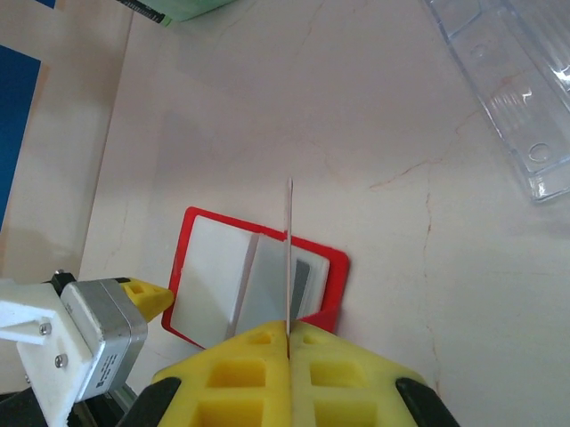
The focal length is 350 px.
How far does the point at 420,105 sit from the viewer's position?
190 mm

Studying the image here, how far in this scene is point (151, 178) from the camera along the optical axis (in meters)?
0.470

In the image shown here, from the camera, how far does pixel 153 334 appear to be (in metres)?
0.378

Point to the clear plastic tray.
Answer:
(525, 98)

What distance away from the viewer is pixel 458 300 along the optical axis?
0.157 meters

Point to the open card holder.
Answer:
(191, 222)

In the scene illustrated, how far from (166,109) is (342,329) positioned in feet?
1.303

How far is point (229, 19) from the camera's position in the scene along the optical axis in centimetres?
38.6

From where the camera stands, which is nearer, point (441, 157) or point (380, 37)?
point (441, 157)

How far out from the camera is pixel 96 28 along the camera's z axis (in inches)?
28.44

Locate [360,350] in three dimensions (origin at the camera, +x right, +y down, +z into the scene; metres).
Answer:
(0.016, 0.029, 0.074)

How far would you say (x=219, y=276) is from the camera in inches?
10.40

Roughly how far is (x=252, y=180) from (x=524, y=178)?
19.5 cm

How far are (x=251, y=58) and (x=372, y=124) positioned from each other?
17.6 centimetres

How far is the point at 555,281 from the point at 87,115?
804mm

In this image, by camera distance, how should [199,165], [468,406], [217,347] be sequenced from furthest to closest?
1. [199,165]
2. [468,406]
3. [217,347]

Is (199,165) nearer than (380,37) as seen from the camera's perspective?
No

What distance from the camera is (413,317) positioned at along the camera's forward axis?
0.171 meters

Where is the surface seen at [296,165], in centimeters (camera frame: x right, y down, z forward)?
(0.9, -3.5, 25.6)
